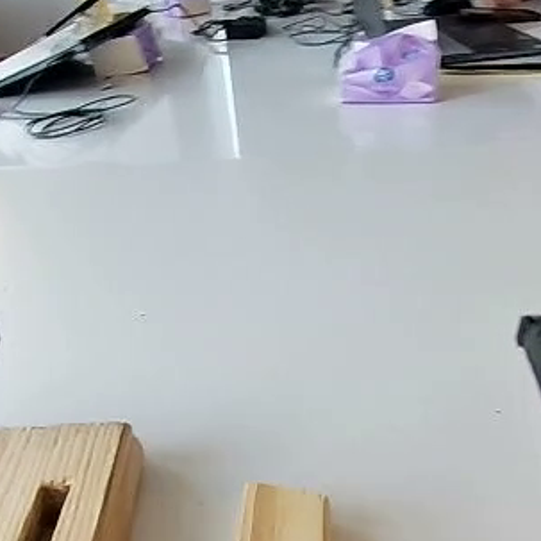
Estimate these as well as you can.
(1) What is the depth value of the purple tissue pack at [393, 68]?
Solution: 65.1 cm from the camera.
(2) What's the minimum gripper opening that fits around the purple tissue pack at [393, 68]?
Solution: About 8.1 cm.
